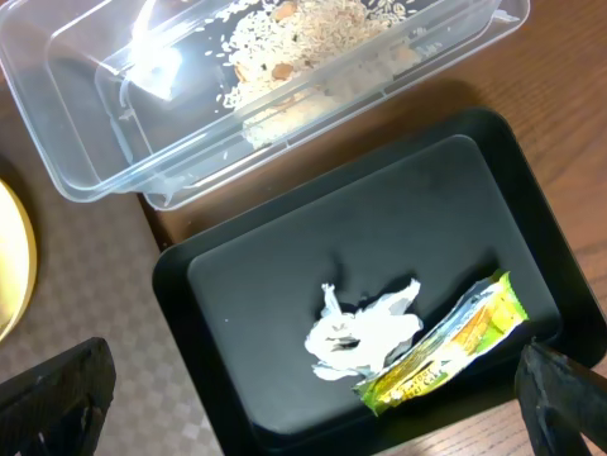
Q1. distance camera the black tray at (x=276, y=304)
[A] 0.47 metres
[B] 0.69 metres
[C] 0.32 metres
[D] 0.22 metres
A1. [C] 0.32 metres

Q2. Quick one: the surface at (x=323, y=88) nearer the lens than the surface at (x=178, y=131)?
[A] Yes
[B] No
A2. [A] Yes

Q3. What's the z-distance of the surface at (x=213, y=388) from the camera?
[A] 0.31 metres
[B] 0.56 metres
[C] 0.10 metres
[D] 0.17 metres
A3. [A] 0.31 metres

